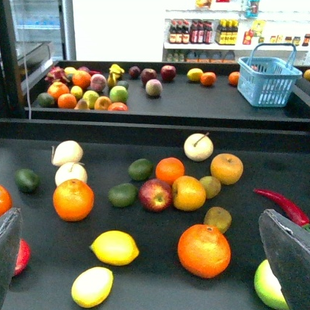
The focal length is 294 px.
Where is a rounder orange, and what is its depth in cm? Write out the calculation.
Pixel: (203, 250)
Edge pixels: (185, 269), (221, 233)
Apparent size = √((221 − 185)² + (269 − 233)²) = 51 px
Real size ≈ 9.7 cm
Depth = focal length × real size ÷ apparent size = 294 × 9.7 ÷ 51 = 55.9 cm
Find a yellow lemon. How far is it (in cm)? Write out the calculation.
Pixel: (114, 247)
Edge pixels: (103, 232), (127, 265)
Apparent size = √((127 − 103)² + (265 − 232)²) = 41 px
Real size ≈ 8.0 cm
Depth = focal length × real size ÷ apparent size = 294 × 8.0 ÷ 41 = 57.4 cm
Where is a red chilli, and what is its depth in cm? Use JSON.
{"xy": [282, 206], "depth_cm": 71.0}
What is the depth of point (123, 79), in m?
1.609
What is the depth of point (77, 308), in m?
0.517
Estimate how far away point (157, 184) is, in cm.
70.4
